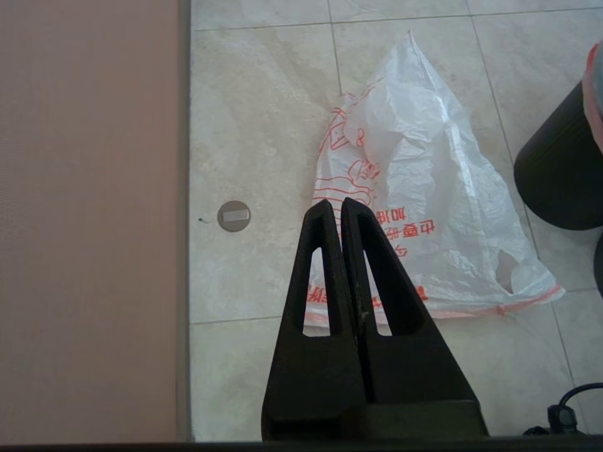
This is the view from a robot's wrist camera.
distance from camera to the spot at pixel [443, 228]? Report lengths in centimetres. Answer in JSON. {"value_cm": 61.5}
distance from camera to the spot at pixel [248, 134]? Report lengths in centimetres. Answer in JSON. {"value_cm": 82.2}
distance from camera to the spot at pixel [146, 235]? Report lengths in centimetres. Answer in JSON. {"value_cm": 53.4}
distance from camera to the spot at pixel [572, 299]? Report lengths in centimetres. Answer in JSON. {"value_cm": 70.8}
